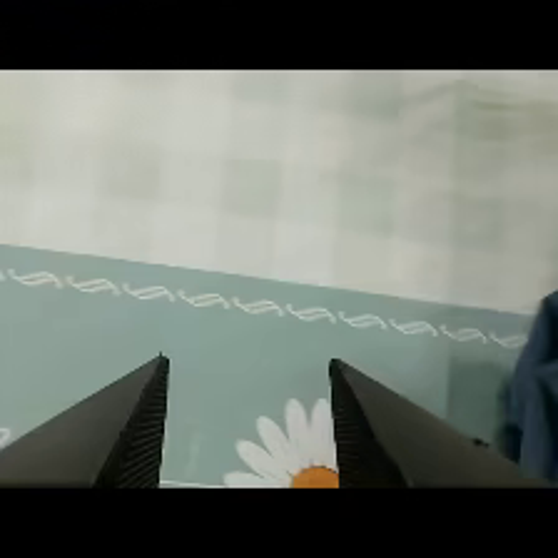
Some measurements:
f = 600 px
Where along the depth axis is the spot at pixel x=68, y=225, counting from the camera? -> 380 millimeters
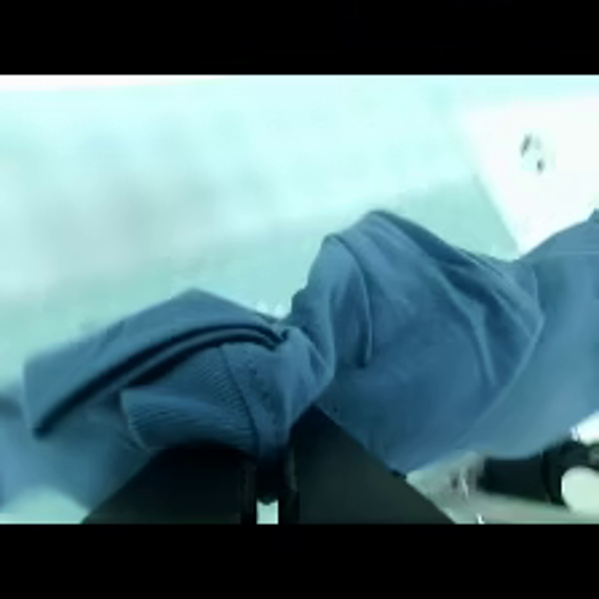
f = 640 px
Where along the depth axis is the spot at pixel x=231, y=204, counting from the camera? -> 644 millimeters
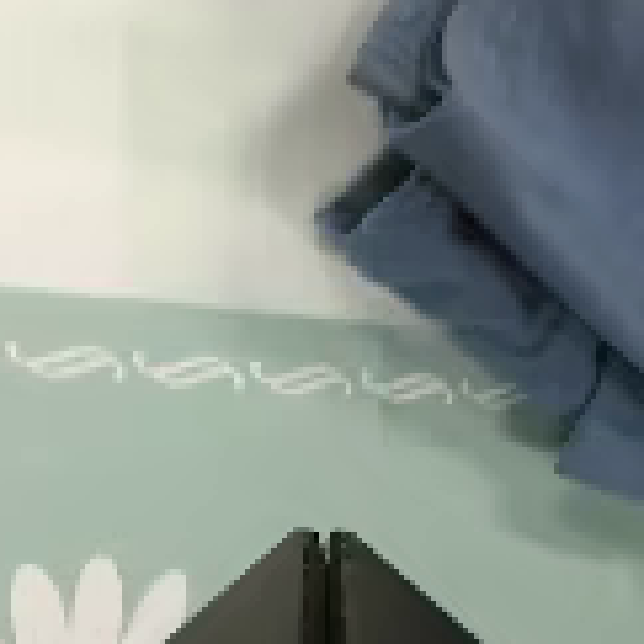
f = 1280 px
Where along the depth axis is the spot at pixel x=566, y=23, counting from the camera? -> 403 millimeters
